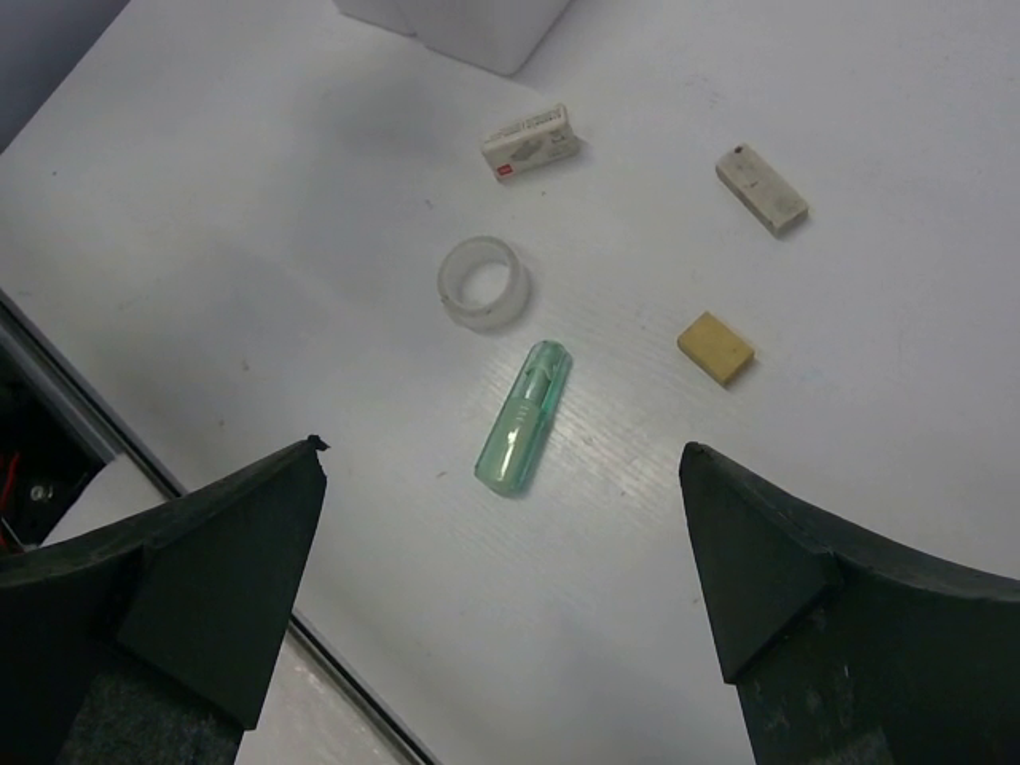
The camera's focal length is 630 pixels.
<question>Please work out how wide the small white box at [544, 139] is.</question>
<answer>About 0.028 m across.</answer>
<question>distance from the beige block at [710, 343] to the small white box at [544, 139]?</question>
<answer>0.157 m or so.</answer>
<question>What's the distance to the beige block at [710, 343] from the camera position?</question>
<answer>0.311 m, roughly.</answer>
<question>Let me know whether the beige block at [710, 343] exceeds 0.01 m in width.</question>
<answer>yes</answer>
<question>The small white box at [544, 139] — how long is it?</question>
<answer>close to 0.053 m</answer>
